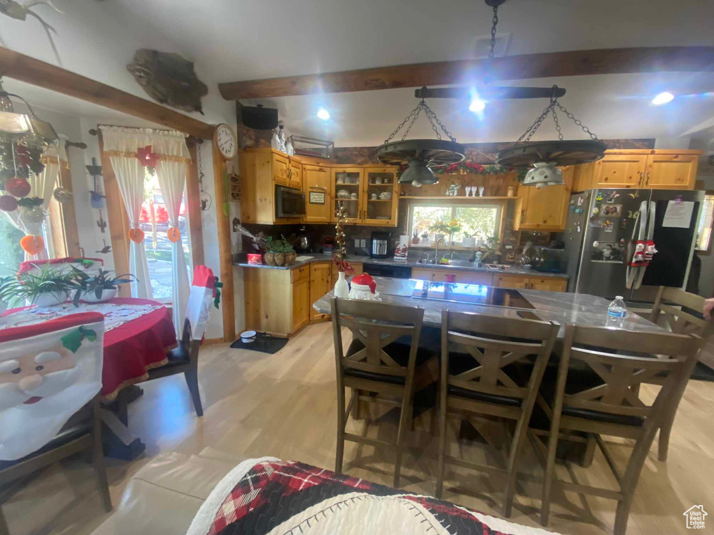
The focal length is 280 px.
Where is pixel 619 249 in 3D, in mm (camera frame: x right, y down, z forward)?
(2895, -204, 3072)

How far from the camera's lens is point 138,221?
2803 millimetres

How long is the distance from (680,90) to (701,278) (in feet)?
11.2

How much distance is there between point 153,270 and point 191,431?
190 centimetres

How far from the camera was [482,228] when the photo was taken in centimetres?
421

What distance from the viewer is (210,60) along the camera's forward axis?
243cm

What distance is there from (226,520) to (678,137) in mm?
5415

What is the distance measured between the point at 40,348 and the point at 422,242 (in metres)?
4.09

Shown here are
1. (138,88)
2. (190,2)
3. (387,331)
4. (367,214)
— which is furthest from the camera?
(367,214)

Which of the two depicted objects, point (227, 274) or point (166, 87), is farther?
point (227, 274)

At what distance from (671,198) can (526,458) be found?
3.16 meters

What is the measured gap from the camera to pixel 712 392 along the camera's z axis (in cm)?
256

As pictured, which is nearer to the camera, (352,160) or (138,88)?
(138,88)

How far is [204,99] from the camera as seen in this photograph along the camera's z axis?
8.87 ft

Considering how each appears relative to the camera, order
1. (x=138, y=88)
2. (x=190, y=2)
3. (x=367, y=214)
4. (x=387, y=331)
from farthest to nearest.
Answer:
(x=367, y=214) → (x=138, y=88) → (x=190, y=2) → (x=387, y=331)

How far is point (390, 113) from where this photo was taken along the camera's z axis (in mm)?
3166

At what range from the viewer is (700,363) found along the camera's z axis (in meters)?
3.03

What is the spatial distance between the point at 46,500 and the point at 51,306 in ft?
3.79

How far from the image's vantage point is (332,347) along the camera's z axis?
3.29 m

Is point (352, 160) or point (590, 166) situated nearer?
point (590, 166)

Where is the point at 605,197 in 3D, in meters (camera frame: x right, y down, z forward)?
(2.72, -0.77, 3.04)

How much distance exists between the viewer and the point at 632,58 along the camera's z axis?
197 centimetres

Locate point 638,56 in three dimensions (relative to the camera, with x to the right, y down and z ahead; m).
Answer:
(1.98, -1.49, 1.96)
